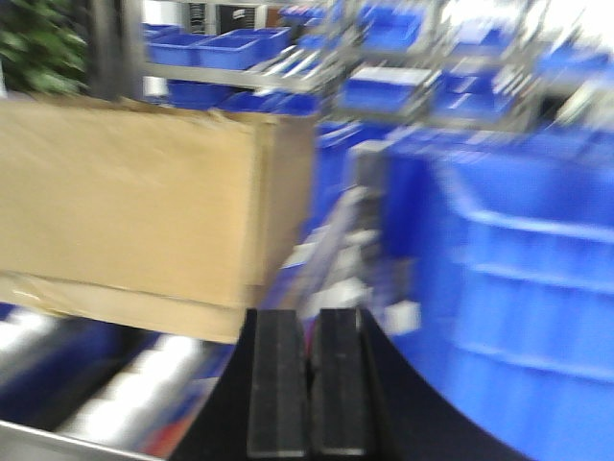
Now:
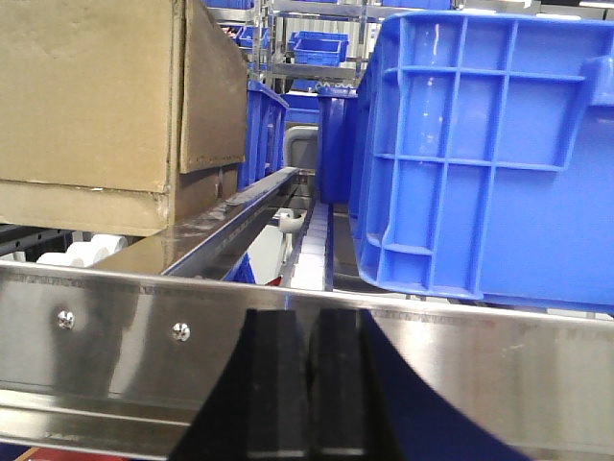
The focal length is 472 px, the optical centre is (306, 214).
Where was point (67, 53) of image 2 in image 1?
[153, 177]
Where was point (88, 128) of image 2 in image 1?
[169, 245]
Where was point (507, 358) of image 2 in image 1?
out of view
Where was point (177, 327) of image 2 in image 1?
out of view
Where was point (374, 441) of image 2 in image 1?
on the gripper
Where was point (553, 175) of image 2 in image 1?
out of view
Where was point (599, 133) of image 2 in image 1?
out of view
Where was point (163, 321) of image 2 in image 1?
out of view
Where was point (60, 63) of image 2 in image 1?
[147, 186]
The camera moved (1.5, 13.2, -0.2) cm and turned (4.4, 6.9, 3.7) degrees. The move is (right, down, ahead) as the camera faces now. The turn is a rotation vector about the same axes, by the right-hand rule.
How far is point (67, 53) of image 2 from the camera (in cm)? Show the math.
Match in image 1: (153, 177)
Lens distortion: small
With the camera's turn undone = (153, 177) rotated by (-4.4, -6.9, -3.7) degrees = (87, 225)
Parallax in y = 225 − 53 = 172 px
Pixels from centre = 225 − 214 = 11 px
Depth = (focal length × move down − pixels from centre × move ahead) ÷ parallax = (472 × 13.2 − 11 × (-0.2)) ÷ 172 = (6230.4 − (-2.2)) ÷ 172 = 6232.6 ÷ 172 = 36.2 cm
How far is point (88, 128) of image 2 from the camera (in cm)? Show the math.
Match in image 1: (169, 245)
Lens distortion: small
With the camera's turn undone = (169, 245) rotated by (-4.4, -6.9, -3.7) degrees = (107, 295)
Parallax in y = 295 − 128 = 167 px
Pixels from centre = 295 − 214 = 81 px
Depth = (focal length × move down − pixels from centre × move ahead) ÷ parallax = (472 × 13.2 − 81 × (-0.2)) ÷ 167 = (6230.4 − (-16.2)) ÷ 167 = 6246.6 ÷ 167 = 37.4 cm
